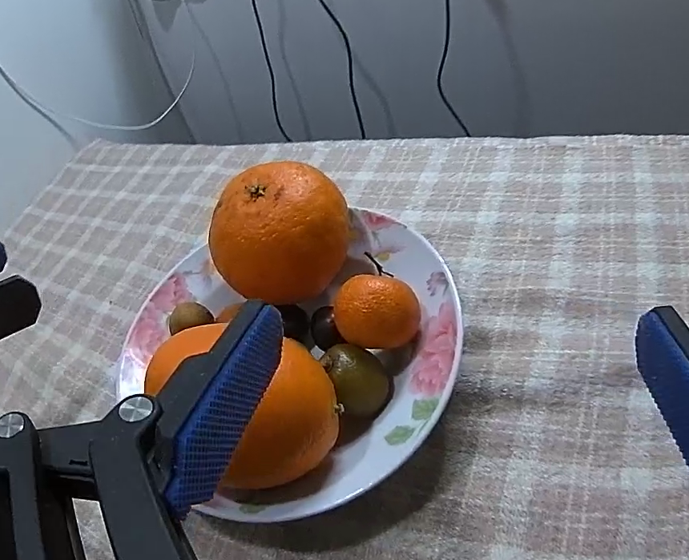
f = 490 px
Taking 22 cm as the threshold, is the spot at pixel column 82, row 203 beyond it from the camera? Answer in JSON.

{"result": true}

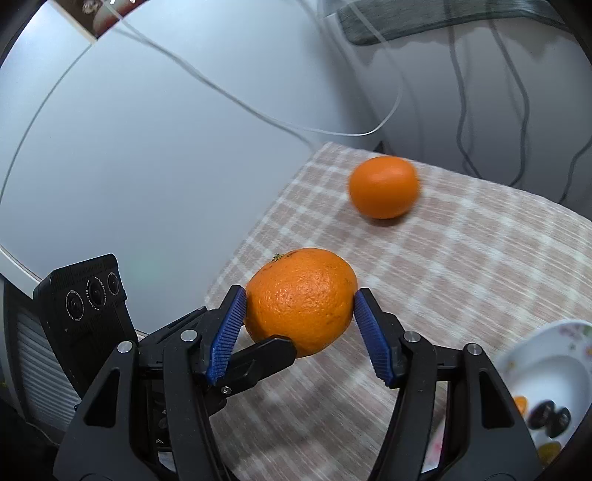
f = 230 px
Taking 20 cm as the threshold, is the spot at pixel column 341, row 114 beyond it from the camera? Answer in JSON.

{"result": true}

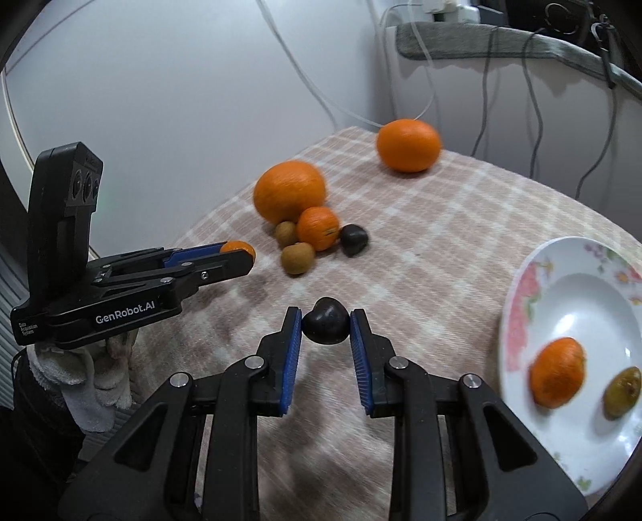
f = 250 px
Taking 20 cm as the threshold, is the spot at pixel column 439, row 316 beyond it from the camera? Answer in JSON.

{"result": false}

